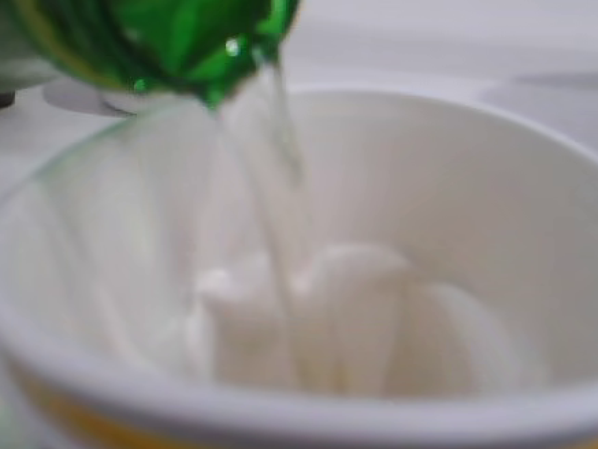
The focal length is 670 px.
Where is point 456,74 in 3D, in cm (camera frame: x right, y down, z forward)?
(8.7, -8.3, 36.7)

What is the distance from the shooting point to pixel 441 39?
40.9cm

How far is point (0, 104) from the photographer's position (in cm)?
36.3

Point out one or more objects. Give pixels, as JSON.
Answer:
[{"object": "yellow cup", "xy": [338, 426]}]

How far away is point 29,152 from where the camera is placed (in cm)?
32.3

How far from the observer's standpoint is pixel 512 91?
345 mm

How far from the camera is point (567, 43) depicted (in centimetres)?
39.0

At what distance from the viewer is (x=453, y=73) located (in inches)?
14.51

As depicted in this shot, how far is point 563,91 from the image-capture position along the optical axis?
341 millimetres

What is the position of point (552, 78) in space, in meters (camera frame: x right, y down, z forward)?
(0.135, -0.078, 0.354)

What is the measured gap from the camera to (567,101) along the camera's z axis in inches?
13.06
